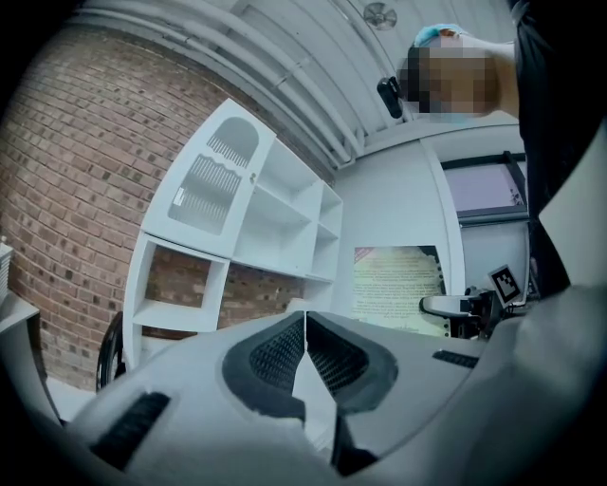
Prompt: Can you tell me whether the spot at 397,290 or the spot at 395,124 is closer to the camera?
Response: the spot at 397,290

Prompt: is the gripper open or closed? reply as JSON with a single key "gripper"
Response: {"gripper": "closed"}

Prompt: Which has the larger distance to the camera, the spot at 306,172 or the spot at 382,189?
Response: the spot at 382,189

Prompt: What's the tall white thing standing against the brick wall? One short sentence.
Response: It's a white cabinet with open shelves and a door.

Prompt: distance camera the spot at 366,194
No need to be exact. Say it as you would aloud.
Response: one hundred thirty-seven centimetres

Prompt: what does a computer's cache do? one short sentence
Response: It keeps recently or often used data close by so it can be read faster.

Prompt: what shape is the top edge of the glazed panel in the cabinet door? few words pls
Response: curved, like an arch

